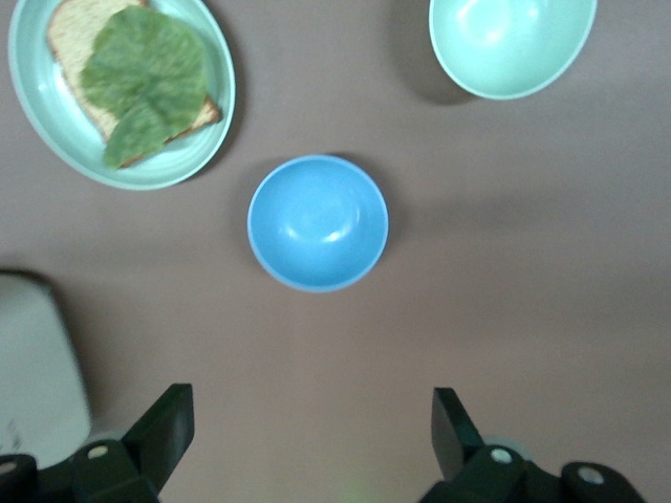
> Which way, right or left in the image, would the sandwich be shoved if the toaster were pushed straight into it?
right
> To slide the toaster horizontally in the image until it touches the sandwich, which way does the toaster move, left or right?
right
